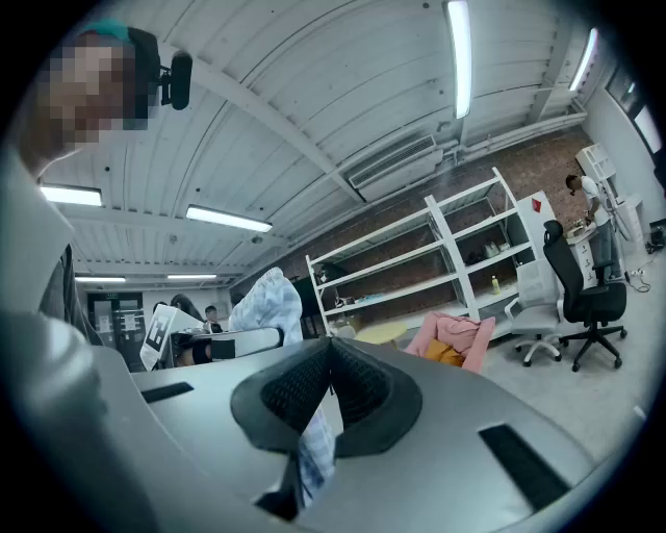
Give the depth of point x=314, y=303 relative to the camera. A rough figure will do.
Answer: 2.9 metres from the camera.
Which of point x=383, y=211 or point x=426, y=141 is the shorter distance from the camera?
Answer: point x=426, y=141
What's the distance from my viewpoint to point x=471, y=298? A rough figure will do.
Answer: Somewhere near 1.4 metres.
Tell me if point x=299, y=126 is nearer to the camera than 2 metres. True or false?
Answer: true
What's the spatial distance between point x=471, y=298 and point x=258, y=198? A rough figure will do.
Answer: About 3.1 metres, straight-line.
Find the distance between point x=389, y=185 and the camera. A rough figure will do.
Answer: Approximately 2.3 metres.
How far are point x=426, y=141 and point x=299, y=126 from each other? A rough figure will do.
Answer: About 1.6 metres, straight-line.
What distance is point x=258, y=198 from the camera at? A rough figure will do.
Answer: I'd estimate 2.2 metres.
